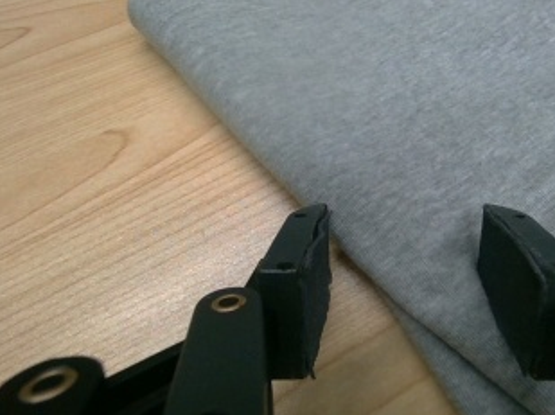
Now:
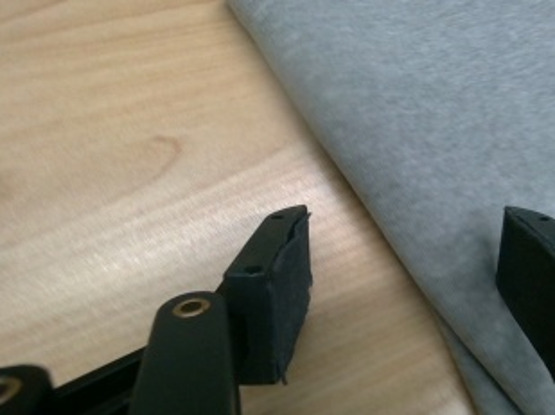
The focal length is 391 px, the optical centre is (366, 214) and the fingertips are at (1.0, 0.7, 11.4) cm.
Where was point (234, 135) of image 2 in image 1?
[174, 118]
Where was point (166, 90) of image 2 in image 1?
[113, 92]
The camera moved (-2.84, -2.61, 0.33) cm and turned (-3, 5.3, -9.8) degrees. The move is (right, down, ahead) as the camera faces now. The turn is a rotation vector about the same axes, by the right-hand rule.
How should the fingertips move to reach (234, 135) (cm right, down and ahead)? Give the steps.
Match in image 1: (174, 118)
Lens distortion: small
Corrected for the turn = (174, 118) rotated by (3, -5.3, 9.8) degrees = (146, 54)
Shift in x = 146 - 234 = -88 px
Pixels from centre = 146 - 366 = -220 px
Depth = (focal length × move right - pixels from centre × move ahead) / shift = (391 × (-2.84) - (-220) × 0.33) / (-88) = (-1110.44 - (-72.6)) / (-88) = -1037.84 / (-88) = 11.8 cm
Right of the camera = (x - centre x) × depth / focal length = (234 - 366) × 11.8 / 391 = -4.0 cm
Down from the camera = (y - centre y) × depth / focal length = (135 - 214) × 11.8 / 391 = -2.4 cm
From the fingertips = (right, down, depth) - fingertips = (-4.0, -2.4, 11.8) - (1.0, 0.7, 11.4) = (-5.0, -3.1, 0.4) cm
Is that point where the fingertips would close? no
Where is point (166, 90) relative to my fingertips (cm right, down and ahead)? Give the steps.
Match in image 1: (113, 92)
Lens distortion: small
Corrected for the turn = (113, 92) rotated by (3, -5.3, 9.8) degrees = (81, 12)
Shift in x = 81 - 166 = -85 px
Pixels from centre = 81 - 366 = -285 px
Depth = (focal length × move right - pixels from centre × move ahead) / shift = (391 × (-2.84) - (-285) × 0.33) / (-85) = (-1110.44 - (-94.05)) / (-85) = -1016.39 / (-85) = 12.0 cm
Right of the camera = (x - centre x) × depth / focal length = (166 - 366) × 12.0 / 391 = -6.1 cm
Down from the camera = (y - centre y) × depth / focal length = (90 - 214) × 12.0 / 391 = -3.8 cm
From the fingertips = (right, down, depth) - fingertips = (-6.1, -3.8, 12.0) - (1.0, 0.7, 11.4) = (-7.1, -4.5, 0.6) cm
Is that point where the fingertips would close? no
